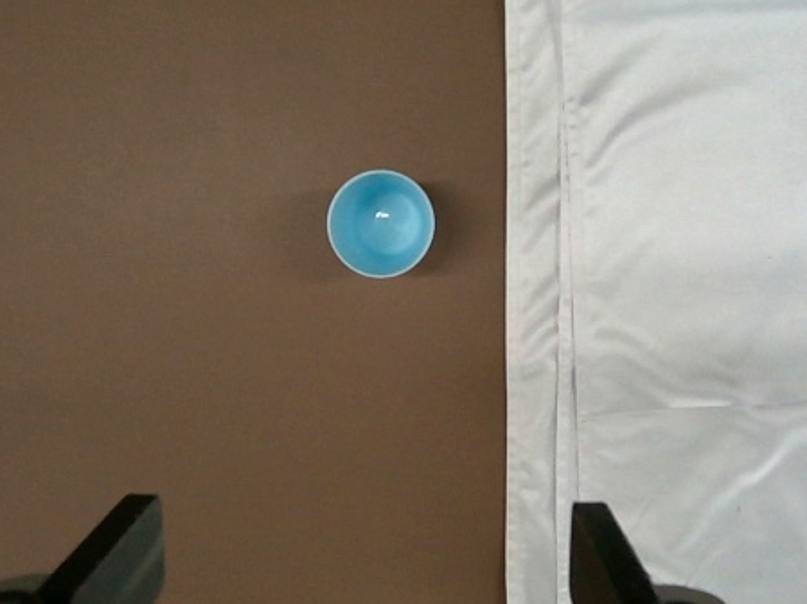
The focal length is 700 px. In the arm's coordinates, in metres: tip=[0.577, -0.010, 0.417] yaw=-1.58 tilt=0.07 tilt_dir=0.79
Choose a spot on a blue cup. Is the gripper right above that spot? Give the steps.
Blue cup: at (380, 227)
Spot straight below the gripper: (424, 323)
Gap right in the picture ≈ -0.036 m
Gap up in the picture ≈ 0.081 m
Picture right, in the arm's axes = (cos(yaw), sin(yaw)) = (cos(-1.58), sin(-1.58)) = (-0.009, -1.000)
Picture up, in the arm's axes = (-sin(yaw), cos(yaw)) = (1.000, -0.009)
Move = gap right · picture right + gap up · picture up = -0.036 · (-0.009, -1.000) + 0.081 · (1.000, -0.009) = (0.081, 0.035) m
Target = tip + move = (0.577, -0.010) + (0.081, 0.035) = (0.658, 0.025) m
Length of the move = √(0.081² + 0.035²) = 0.088 m
Lined up (within 0.02 m)? 0.088 ≥ 0.02, so no
